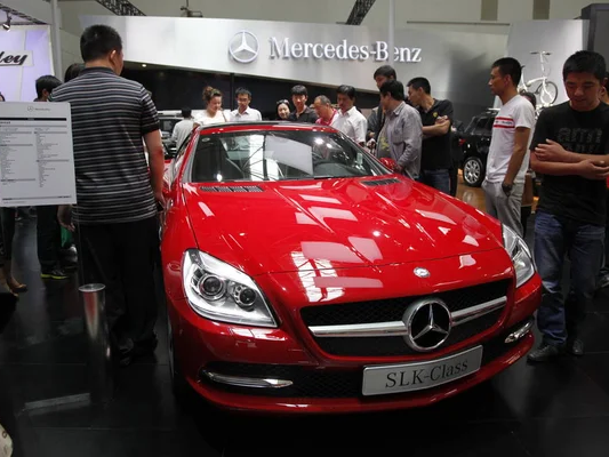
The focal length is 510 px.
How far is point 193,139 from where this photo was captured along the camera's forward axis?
3.08 m

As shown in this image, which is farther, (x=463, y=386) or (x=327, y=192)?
(x=327, y=192)

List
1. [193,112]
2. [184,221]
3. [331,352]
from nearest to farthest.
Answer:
[331,352] → [184,221] → [193,112]

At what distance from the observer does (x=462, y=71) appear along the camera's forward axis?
11488mm

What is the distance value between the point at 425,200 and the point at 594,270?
0.88 metres

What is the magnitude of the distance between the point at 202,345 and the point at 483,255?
3.59ft

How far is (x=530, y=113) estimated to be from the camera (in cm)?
307

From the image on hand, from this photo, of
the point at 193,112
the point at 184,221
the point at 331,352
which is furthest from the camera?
the point at 193,112

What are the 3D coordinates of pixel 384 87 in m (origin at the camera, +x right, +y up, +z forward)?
(0.63, 1.11, 3.99)

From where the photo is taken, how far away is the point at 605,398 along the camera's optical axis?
2.28m

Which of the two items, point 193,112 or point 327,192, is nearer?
point 327,192

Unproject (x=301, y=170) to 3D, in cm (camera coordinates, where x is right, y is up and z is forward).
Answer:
(-2, 32, 284)

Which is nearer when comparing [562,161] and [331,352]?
[331,352]

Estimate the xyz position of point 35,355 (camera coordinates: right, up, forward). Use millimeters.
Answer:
(-1447, -687, 2748)

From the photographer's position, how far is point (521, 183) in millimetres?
3244

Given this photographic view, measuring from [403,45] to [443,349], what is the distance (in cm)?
1013

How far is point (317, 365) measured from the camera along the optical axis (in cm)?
165

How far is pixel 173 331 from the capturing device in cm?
186

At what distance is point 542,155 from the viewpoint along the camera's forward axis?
2421mm

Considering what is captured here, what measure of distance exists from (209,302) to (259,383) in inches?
12.7

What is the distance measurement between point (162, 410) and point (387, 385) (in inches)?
41.5

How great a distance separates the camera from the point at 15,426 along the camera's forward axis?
105 centimetres

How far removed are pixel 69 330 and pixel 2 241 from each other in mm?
907
